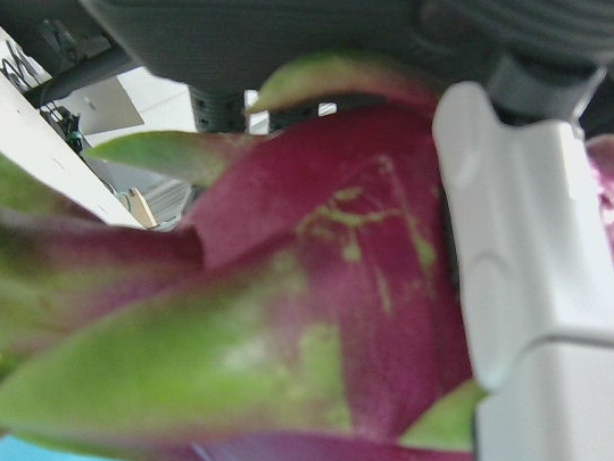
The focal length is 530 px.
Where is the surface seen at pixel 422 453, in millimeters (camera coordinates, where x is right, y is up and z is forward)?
(18, -35, 83)

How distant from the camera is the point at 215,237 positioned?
9.0cm

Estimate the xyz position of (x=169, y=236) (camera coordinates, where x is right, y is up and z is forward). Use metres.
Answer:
(-0.024, -0.001, 0.092)

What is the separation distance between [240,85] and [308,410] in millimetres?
61

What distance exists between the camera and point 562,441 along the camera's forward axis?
5.9cm

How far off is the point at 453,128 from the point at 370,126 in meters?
0.016

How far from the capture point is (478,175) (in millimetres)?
72

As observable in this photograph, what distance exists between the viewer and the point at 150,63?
0.098 meters

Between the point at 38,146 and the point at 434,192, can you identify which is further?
the point at 38,146

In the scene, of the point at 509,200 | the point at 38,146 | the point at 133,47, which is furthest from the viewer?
the point at 38,146

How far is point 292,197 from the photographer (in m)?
0.086

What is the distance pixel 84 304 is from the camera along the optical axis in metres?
0.084

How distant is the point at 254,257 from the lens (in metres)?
0.083

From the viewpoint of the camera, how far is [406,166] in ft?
0.268

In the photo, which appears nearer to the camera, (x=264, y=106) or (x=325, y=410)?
(x=325, y=410)

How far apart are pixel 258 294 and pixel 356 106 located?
0.130 ft

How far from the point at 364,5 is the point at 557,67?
2.8cm

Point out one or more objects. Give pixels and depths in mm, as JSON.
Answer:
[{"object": "dragon fruit", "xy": [308, 334], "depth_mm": 77}]
